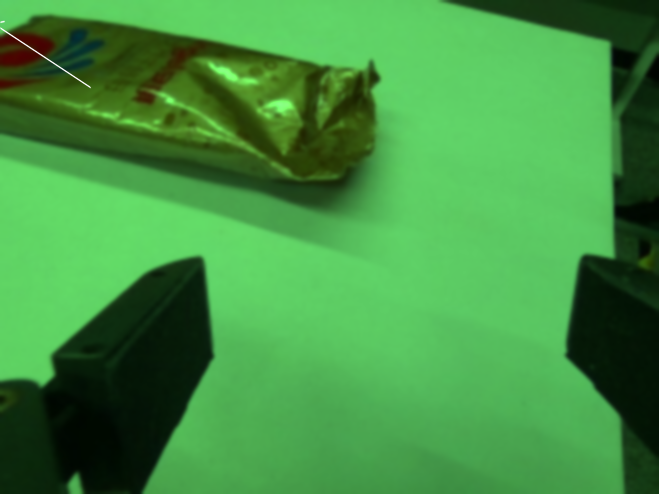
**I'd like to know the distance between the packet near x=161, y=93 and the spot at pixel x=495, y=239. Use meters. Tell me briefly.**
About 0.150m apart.

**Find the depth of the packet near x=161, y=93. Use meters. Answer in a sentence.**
It's roughly 0.183m from the lens.

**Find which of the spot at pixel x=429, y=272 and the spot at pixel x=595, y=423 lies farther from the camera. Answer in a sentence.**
I think the spot at pixel x=429, y=272.

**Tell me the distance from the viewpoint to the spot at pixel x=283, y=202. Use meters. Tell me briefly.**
0.192m from the camera.

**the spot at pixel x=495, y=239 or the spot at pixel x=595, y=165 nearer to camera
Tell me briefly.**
The spot at pixel x=495, y=239, it seems.

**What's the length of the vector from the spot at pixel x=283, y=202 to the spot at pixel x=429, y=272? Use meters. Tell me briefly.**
Somewhere around 0.068m.

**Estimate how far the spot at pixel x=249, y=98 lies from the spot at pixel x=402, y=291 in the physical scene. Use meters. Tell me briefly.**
Around 0.102m.

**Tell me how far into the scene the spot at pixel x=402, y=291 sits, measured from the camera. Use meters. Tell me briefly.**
Somewhere near 0.165m.

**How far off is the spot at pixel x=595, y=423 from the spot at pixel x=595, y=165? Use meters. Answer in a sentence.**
The distance is about 0.147m.

